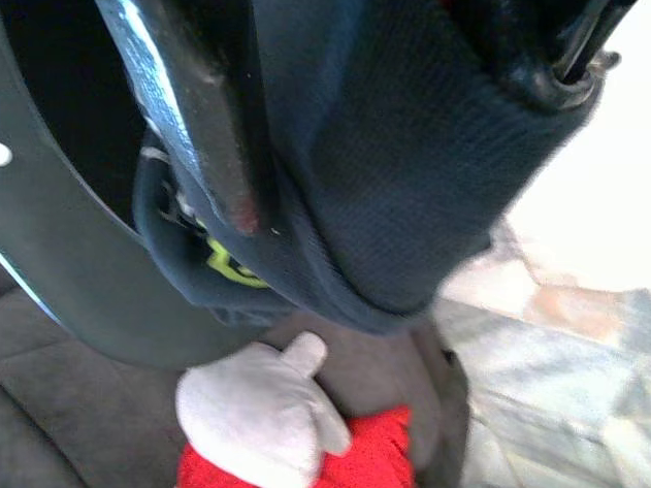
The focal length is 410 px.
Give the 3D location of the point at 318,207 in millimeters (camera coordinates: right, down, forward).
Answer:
(-2, -8, 91)

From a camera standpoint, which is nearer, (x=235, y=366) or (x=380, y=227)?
(x=380, y=227)

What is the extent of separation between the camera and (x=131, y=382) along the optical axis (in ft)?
2.88

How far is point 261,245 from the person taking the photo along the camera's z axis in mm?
103

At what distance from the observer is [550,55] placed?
60 mm

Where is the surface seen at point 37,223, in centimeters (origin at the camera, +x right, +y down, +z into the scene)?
(-24.1, -1.7, 34.2)

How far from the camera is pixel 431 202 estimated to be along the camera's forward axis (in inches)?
3.18

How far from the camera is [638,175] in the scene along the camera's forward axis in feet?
2.40

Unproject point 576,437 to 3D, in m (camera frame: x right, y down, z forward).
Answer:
(0.657, 0.509, 1.065)

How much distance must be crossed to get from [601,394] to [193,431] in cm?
92.6

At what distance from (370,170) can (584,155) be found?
831mm

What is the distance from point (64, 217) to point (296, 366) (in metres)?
0.44

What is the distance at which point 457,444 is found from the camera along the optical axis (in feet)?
3.08

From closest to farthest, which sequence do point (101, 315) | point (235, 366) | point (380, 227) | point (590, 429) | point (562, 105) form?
point (562, 105), point (380, 227), point (101, 315), point (235, 366), point (590, 429)

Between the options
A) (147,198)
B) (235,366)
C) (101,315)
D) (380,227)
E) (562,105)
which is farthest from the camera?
(235,366)

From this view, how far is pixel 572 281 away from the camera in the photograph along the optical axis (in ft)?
2.86

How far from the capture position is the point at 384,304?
107 mm

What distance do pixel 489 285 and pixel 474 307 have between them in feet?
0.27

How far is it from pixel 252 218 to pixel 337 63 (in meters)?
0.04

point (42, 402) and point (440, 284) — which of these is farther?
point (42, 402)

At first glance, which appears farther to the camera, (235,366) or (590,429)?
(590,429)

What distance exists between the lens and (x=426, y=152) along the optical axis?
0.07 meters

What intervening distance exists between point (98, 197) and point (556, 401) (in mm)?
1138
